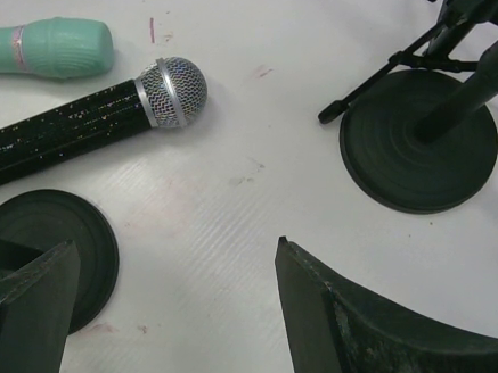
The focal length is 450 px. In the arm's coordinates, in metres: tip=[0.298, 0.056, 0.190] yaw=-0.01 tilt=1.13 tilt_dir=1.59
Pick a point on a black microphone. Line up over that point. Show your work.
Black microphone: pixel (166, 96)
Spot straight below the gripper: (200, 285)
Error right in the picture ≈ -0.018 m
Error up in the picture ≈ 0.125 m
Picture right, in the arm's axes = (cos(yaw), sin(yaw)) = (cos(-0.01), sin(-0.01)) = (1.000, -0.010)
Picture up, in the arm's axes = (-sin(yaw), cos(yaw)) = (0.010, 1.000)
Move = error right · picture right + error up · picture up = -0.018 · (1.000, -0.010) + 0.125 · (0.010, 1.000) = (-0.017, 0.125) m
Goal = tip + move = (0.298, 0.056) + (-0.017, 0.125) = (0.281, 0.181) m
Length of the move = √((-0.017)² + 0.125²) = 0.126 m
Already lined up (within 0.02 m)? 0.126 ≥ 0.02, so no
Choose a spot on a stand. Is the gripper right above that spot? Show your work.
Stand: pixel (417, 129)
Spot straight below the gripper: (200, 285)
Error right in the picture ≈ 0.156 m
Error up in the picture ≈ 0.105 m
Picture right, in the arm's axes = (cos(yaw), sin(yaw)) = (cos(-0.01), sin(-0.01)) = (1.000, -0.010)
Picture up, in the arm's axes = (-sin(yaw), cos(yaw)) = (0.010, 1.000)
Move = error right · picture right + error up · picture up = 0.156 · (1.000, -0.010) + 0.105 · (0.010, 1.000) = (0.157, 0.103) m
Goal = tip + move = (0.298, 0.056) + (0.157, 0.103) = (0.455, 0.159) m
Length of the move = √(0.157² + 0.103²) = 0.188 m
Lined up (within 0.02 m)? 0.188 ≥ 0.02, so no
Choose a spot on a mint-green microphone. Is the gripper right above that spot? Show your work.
Mint-green microphone: pixel (58, 47)
Spot straight below the gripper: (200, 285)
Error right in the picture ≈ -0.100 m
Error up in the picture ≈ 0.171 m
Picture right, in the arm's axes = (cos(yaw), sin(yaw)) = (cos(-0.01), sin(-0.01)) = (1.000, -0.010)
Picture up, in the arm's axes = (-sin(yaw), cos(yaw)) = (0.010, 1.000)
Move = error right · picture right + error up · picture up = -0.100 · (1.000, -0.010) + 0.171 · (0.010, 1.000) = (-0.098, 0.172) m
Goal = tip + move = (0.298, 0.056) + (-0.098, 0.172) = (0.200, 0.228) m
Length of the move = √((-0.098)² + 0.172²) = 0.198 m
Lined up (within 0.02 m)? 0.198 ≥ 0.02, so no
